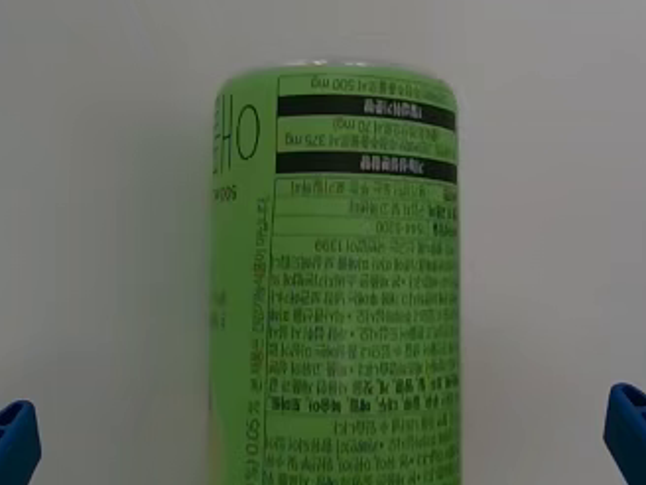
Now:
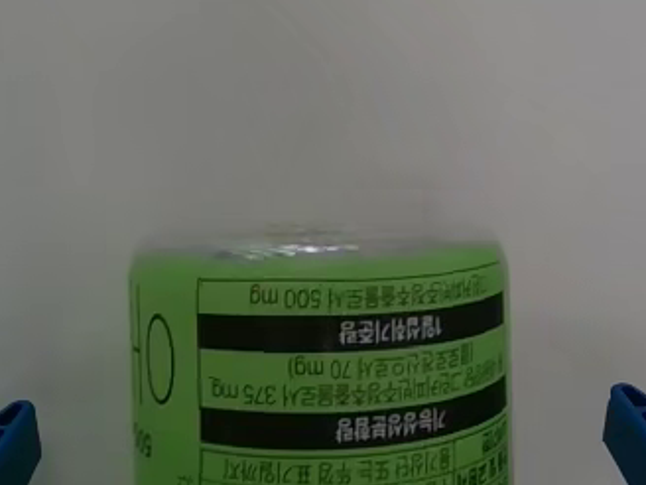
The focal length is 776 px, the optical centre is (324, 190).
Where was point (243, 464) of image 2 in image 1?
[303, 183]
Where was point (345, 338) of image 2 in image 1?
[367, 108]
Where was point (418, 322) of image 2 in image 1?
[408, 107]
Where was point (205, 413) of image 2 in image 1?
[280, 155]
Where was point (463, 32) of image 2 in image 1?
[423, 6]
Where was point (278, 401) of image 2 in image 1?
[326, 143]
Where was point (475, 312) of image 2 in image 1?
[440, 114]
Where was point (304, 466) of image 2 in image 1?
[341, 182]
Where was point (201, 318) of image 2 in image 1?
[280, 99]
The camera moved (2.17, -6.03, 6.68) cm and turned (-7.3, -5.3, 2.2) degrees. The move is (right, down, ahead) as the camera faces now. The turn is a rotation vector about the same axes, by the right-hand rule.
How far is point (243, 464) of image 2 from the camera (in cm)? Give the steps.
In image 1: (303, 183)
Lens distortion: small
Corrected for the turn = (303, 183) rotated by (7.3, 5.3, -2.2) degrees = (373, 83)
Parallax in y = 83 - 464 = -381 px
Pixels from centre = 83 - 190 = -107 px
Depth = (focal length · move down - pixels from centre · move ahead) / parallax = (776 · (-6.03) - (-107) · 6.68) / (-381) = (-4679.28 - (-714.76)) / (-381) = -3964.52 / (-381) = 10.4 cm
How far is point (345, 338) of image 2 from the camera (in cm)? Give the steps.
In image 1: (367, 108)
Lens distortion: small
Corrected for the turn = (367, 108) rotated by (7.3, 5.3, -2.2) degrees = (436, 2)
Parallax in y = 2 - 338 = -336 px
Pixels from centre = 2 - 190 = -188 px
Depth = (focal length · move down - pixels from centre · move ahead) / parallax = (776 · (-6.03) - (-188) · 6.68) / (-336) = (-4679.28 - (-1255.84)) / (-336) = -3423.44 / (-336) = 10.2 cm
